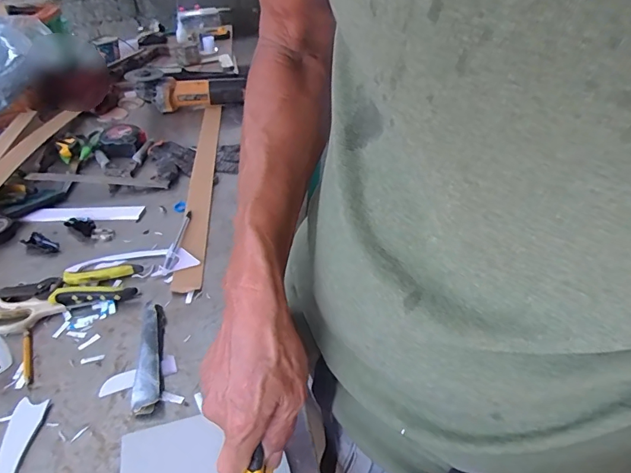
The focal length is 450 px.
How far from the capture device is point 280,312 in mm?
309

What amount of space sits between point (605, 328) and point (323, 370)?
217mm

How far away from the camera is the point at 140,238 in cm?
64.0

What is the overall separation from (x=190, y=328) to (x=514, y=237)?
1.295 ft

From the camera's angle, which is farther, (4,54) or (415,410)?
(4,54)

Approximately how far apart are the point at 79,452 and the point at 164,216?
38.3 centimetres

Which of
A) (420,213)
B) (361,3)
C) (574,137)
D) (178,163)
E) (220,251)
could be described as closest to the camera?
(574,137)

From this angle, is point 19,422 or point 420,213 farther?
point 19,422

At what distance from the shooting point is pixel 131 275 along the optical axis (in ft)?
1.866

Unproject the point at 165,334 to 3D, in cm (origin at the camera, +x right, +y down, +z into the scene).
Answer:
(-16.9, 11.0, 49.0)

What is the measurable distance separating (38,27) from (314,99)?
91.7 centimetres

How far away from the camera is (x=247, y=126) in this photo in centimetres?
36.5

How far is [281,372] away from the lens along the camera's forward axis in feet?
0.994

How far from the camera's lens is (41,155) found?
0.825 metres

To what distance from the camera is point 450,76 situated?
0.602 ft

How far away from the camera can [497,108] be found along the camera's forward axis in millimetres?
174

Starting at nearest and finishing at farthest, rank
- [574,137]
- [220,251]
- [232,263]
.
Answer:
[574,137] → [232,263] → [220,251]

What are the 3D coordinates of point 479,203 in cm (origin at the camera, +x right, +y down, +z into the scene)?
(6.8, -1.4, 19.7)

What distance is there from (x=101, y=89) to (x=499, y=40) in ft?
4.264

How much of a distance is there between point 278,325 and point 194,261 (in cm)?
30.9

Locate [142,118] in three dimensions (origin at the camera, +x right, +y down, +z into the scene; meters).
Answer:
(-0.418, -0.285, 1.042)

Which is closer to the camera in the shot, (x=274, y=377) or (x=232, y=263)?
(x=274, y=377)

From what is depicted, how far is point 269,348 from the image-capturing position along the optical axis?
0.986ft
